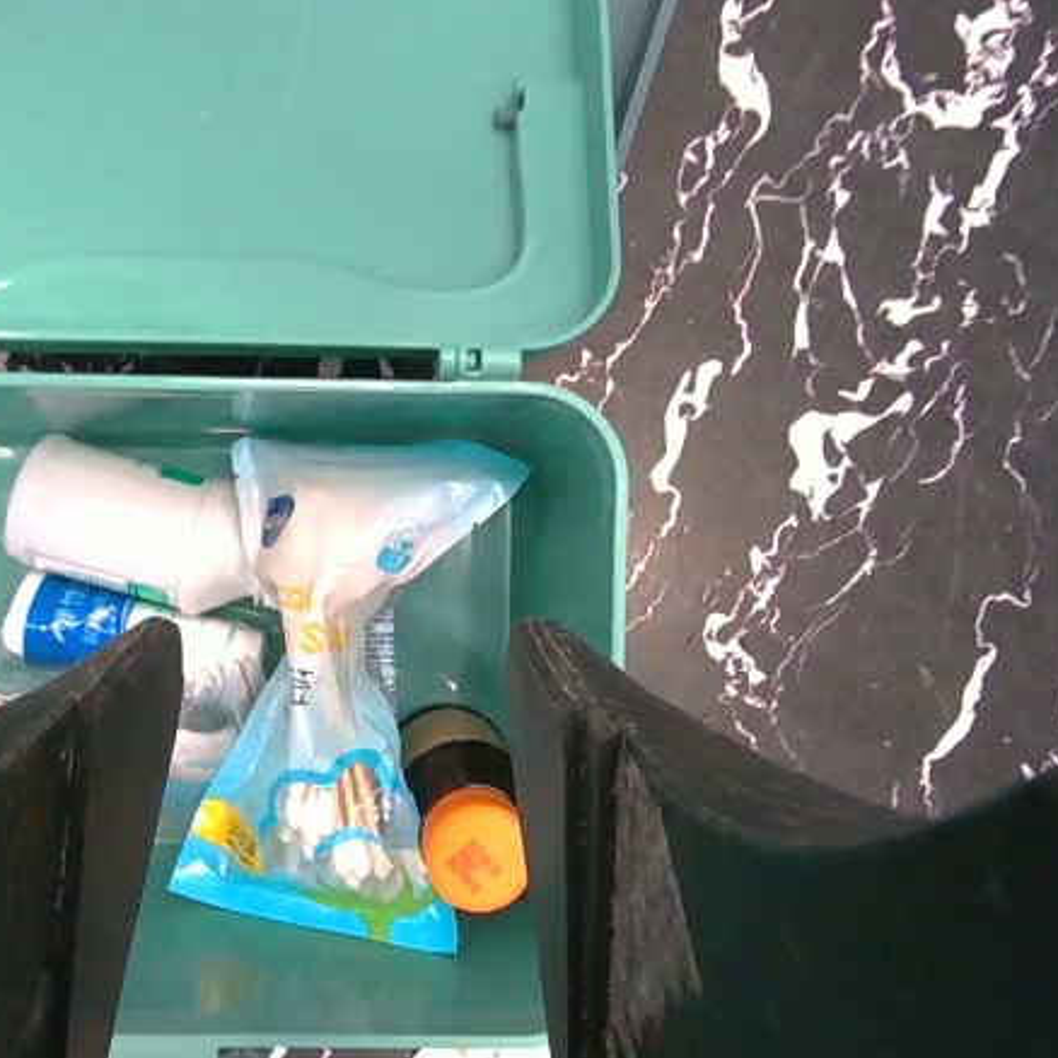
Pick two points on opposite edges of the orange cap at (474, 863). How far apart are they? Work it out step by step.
Physical size ≈ 3.1 cm
Edges: (465, 788), (481, 910)
Size in the image = √((481 - 465)² + (910 - 788)²) = 123 px
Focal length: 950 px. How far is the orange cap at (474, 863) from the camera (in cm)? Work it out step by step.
Distance from the camera = focal length · physical size / size in the image = 950 · 3.1 / 123 = 23.9 cm
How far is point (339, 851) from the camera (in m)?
0.264
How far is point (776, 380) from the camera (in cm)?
35.1
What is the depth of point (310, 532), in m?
0.268
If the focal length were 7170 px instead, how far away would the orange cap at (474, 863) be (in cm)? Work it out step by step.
Distance from the camera = focal length · physical size / size in the image = 7170 · 3.1 / 123 = 180.7 cm
